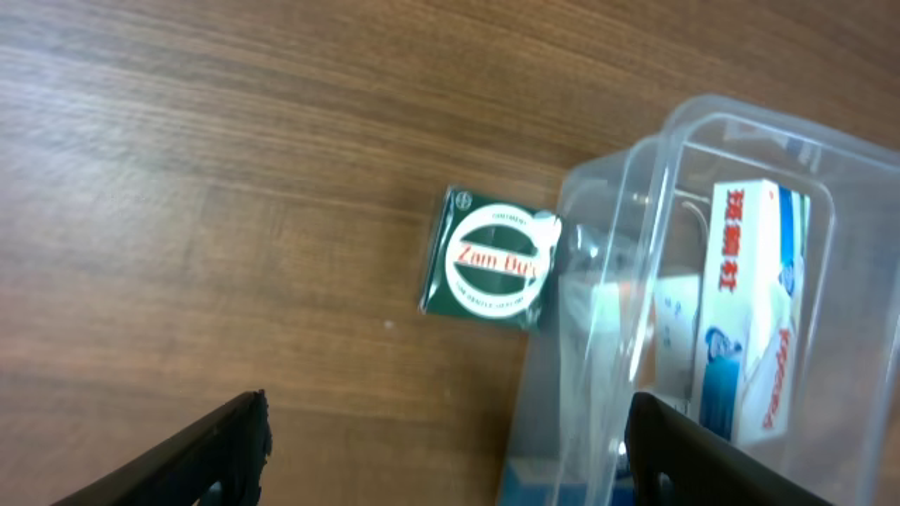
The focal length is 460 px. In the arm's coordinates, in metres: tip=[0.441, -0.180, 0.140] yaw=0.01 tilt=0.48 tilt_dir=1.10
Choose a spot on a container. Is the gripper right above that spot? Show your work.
Container: pixel (654, 208)
Where the gripper would land: (381, 307)
Gap right in the picture ~ 0.091 m
Gap up in the picture ~ 0.049 m
Picture right, in the arm's axes = (cos(yaw), sin(yaw)) = (cos(0.01), sin(0.01)) = (1.000, 0.010)
Picture up, in the arm's axes = (-sin(yaw), cos(yaw)) = (-0.010, 1.000)
Move = gap right * picture right + gap up * picture up = 0.091 * (1.000, 0.010) + 0.049 * (-0.010, 1.000) = (0.091, 0.050) m
Goal = tip + move = (0.441, -0.180) + (0.091, 0.050) = (0.532, -0.130) m
Distance to move = sqrt(0.091**2 + 0.050**2) = 0.104 m
Lined up (within 0.02 m)? 0.104 >= 0.02, so no
